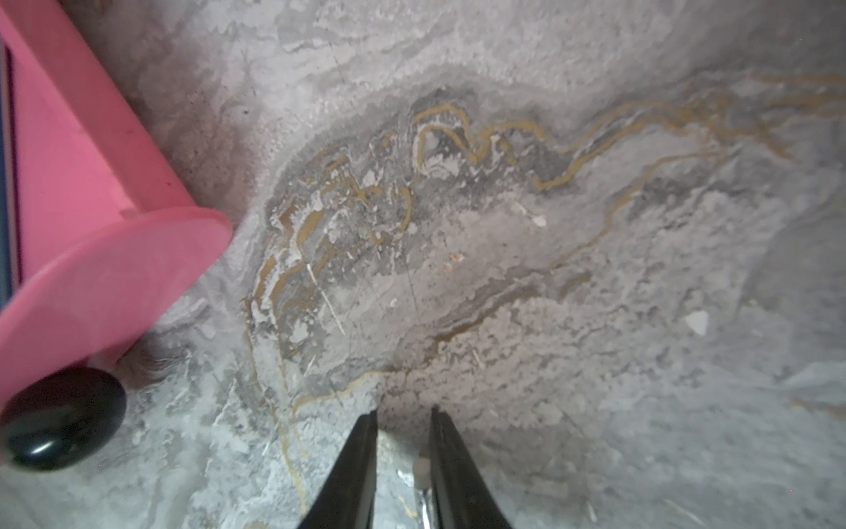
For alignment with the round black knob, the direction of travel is left.
